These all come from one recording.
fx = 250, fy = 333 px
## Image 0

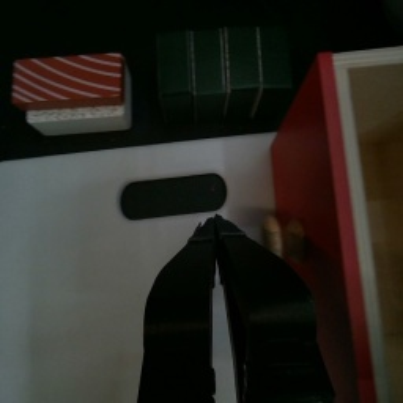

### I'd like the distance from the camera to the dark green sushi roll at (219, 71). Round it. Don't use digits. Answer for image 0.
Eighteen centimetres.

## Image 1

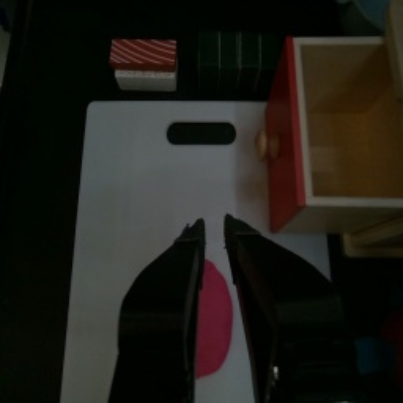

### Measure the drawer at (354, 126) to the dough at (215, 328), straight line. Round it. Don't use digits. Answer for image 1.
Twenty-four centimetres.

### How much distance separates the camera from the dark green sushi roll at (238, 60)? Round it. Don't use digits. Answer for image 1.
Twenty-eight centimetres.

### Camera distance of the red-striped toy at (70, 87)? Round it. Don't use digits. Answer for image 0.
Eighteen centimetres.

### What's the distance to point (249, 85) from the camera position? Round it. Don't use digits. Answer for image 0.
Seventeen centimetres.

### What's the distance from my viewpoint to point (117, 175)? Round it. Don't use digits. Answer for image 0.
Twenty centimetres.

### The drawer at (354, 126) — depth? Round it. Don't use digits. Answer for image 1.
Twenty-nine centimetres.

